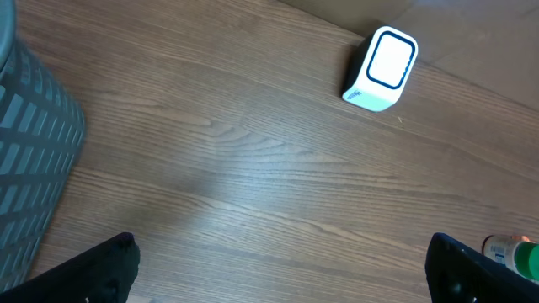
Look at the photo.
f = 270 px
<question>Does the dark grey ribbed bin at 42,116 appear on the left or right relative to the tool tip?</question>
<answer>left</answer>
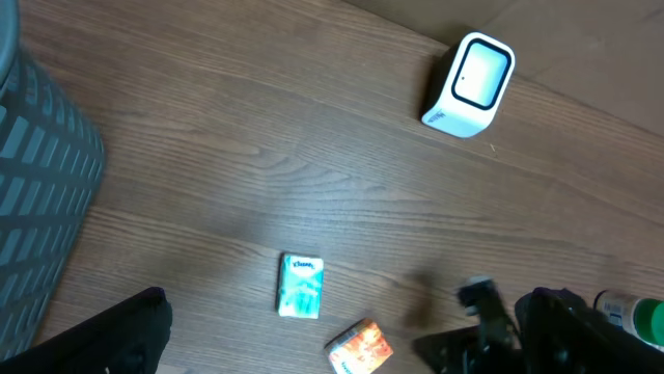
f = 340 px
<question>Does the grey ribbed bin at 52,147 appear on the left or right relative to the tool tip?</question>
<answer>left</answer>
